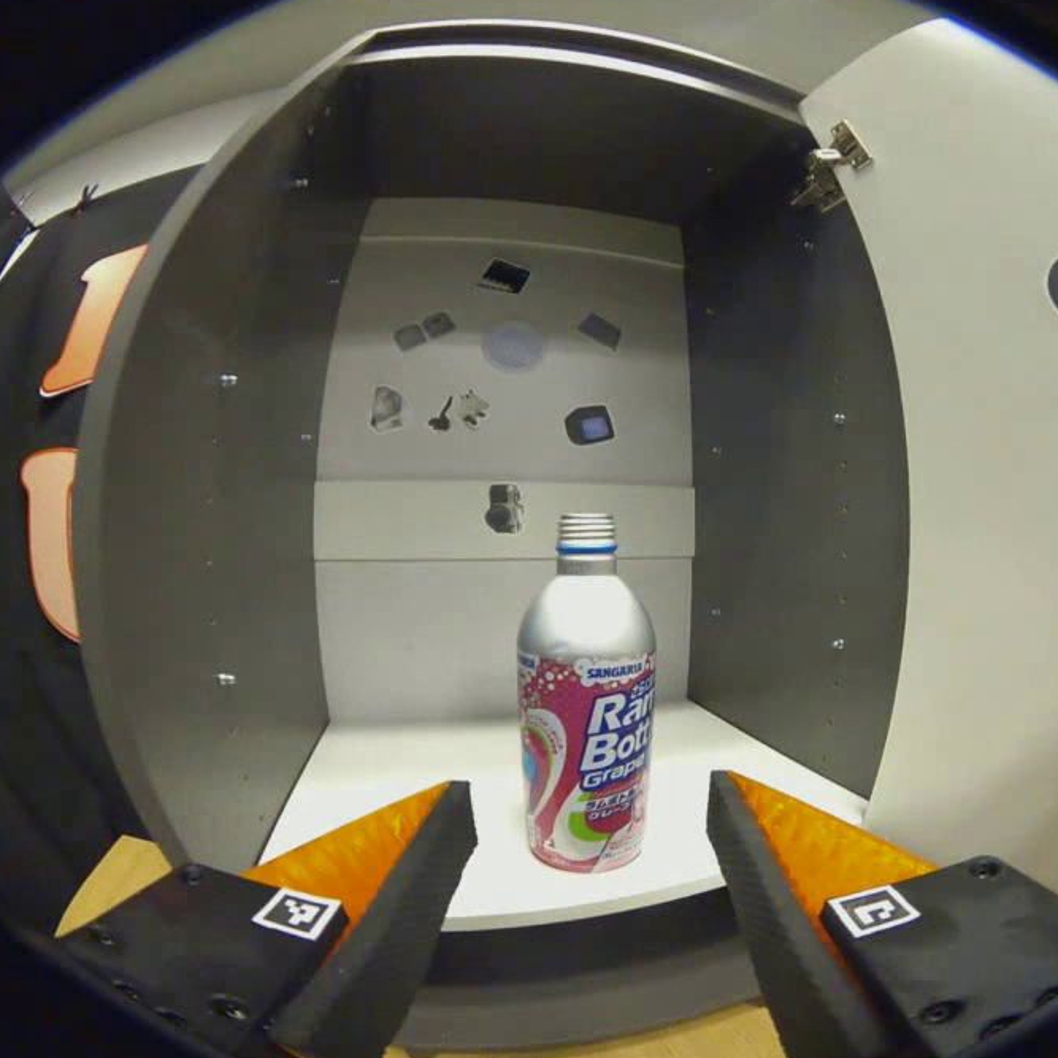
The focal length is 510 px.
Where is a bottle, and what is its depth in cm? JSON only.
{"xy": [589, 638], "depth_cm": 19.9}
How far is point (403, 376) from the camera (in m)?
0.42
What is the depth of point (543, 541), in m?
0.44
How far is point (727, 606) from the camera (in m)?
0.42
